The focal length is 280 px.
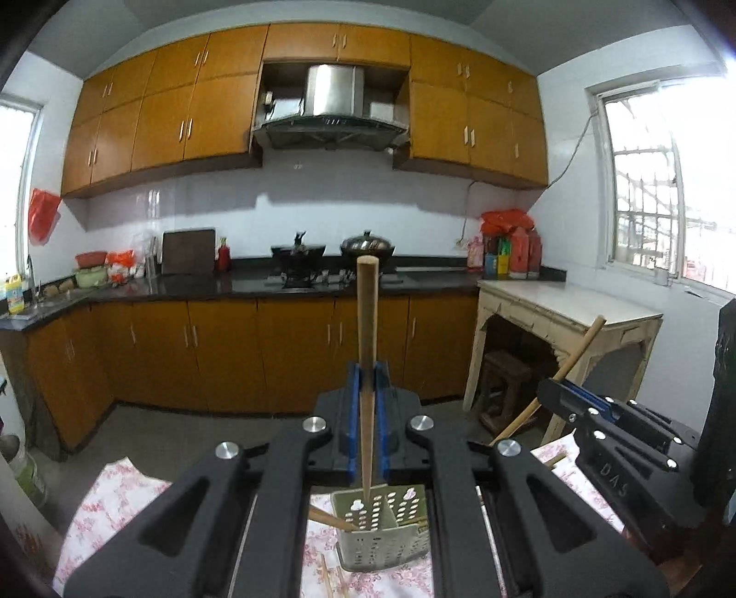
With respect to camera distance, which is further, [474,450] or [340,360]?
[340,360]

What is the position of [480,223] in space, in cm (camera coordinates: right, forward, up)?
(87.7, 201.6, 59.3)

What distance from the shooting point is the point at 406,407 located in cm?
9.1

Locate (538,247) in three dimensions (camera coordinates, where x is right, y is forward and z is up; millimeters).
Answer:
(1249, 1770, 384)

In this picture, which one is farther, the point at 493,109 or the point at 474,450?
the point at 493,109

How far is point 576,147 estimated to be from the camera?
131.8 centimetres

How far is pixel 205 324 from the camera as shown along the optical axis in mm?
1255

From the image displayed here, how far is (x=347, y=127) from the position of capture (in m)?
1.30

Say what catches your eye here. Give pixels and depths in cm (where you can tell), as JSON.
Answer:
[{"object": "green perforated utensil holder", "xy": [381, 529]}, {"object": "dark counter", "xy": [193, 282], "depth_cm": 140.3}, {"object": "pale side table", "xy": [566, 308], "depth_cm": 91.6}, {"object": "wooden chopstick", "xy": [368, 322]}]

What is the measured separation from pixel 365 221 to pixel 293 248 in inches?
24.97

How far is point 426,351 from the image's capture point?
153.1 cm

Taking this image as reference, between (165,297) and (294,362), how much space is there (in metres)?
0.77

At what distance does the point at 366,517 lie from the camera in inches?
10.97

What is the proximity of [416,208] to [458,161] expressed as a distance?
48.4 cm

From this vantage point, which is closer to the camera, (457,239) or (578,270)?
(578,270)

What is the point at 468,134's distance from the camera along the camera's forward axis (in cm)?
146.7

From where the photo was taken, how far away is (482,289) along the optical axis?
1423 mm

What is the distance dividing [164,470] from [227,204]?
64.36 inches
